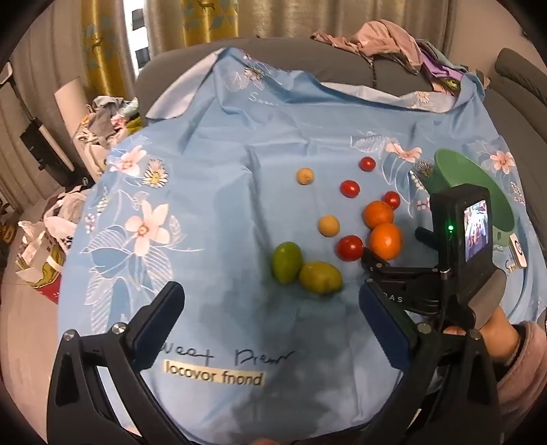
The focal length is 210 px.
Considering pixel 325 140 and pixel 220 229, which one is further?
pixel 325 140

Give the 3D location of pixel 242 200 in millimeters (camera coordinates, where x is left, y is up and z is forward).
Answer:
(39, 29, 260)

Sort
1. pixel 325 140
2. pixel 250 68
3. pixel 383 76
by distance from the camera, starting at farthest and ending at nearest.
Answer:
pixel 383 76
pixel 250 68
pixel 325 140

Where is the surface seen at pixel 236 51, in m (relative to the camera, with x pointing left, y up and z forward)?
(0.104, 0.467, 0.418)

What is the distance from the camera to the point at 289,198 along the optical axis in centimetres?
30.1

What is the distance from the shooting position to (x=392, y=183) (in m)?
0.325

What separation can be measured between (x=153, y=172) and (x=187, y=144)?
92 millimetres

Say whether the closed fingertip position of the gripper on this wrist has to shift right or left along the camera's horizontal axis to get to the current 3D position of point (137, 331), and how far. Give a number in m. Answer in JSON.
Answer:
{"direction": "left", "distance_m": 0.054}

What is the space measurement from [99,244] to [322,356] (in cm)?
33.2

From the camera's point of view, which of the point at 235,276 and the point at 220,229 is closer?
the point at 235,276

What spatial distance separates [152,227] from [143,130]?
1.171 feet

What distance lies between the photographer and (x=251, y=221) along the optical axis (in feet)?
0.774

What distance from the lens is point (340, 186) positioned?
304mm

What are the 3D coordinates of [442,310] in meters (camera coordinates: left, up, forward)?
(-0.140, -0.072, 0.122)

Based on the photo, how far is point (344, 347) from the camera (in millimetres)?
160

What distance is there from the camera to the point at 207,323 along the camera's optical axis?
0.616ft

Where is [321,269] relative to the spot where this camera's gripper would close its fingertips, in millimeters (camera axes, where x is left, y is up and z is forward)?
(-47, -10, 70)

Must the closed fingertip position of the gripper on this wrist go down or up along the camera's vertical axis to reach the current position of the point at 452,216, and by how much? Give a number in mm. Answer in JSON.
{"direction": "up", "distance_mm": 40}

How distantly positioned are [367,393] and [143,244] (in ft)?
1.044

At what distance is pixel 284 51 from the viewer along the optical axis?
462 mm

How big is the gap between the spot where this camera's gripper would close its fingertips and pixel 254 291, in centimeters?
7.0

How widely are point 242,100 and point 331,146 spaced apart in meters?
0.302

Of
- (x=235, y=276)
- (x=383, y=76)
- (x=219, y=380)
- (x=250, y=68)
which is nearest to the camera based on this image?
(x=219, y=380)

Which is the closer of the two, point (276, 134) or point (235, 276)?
point (235, 276)

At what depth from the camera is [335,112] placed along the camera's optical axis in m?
0.495

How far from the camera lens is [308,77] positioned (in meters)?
0.475

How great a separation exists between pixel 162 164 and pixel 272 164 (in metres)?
0.194
